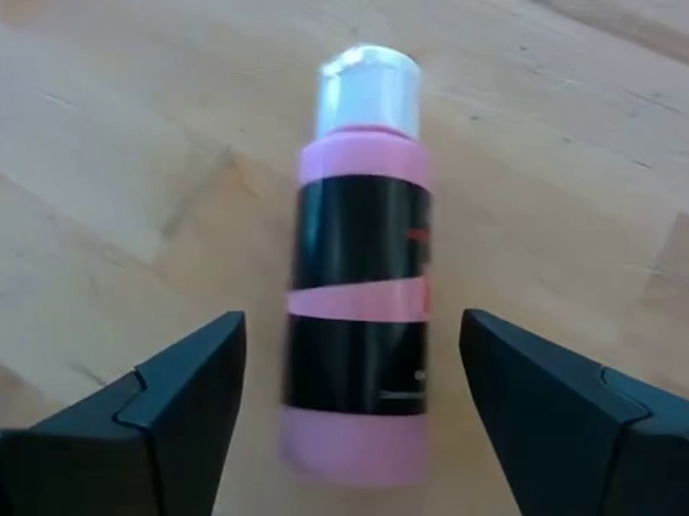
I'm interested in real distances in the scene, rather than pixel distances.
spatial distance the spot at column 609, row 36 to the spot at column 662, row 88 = 0.9 inches.
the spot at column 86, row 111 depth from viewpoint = 5.8 inches.
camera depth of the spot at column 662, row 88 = 5.4 inches.
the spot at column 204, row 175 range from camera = 5.5 inches.
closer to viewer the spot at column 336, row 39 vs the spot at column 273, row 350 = The spot at column 273, row 350.
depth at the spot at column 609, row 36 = 5.6 inches.
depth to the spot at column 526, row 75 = 5.5 inches.
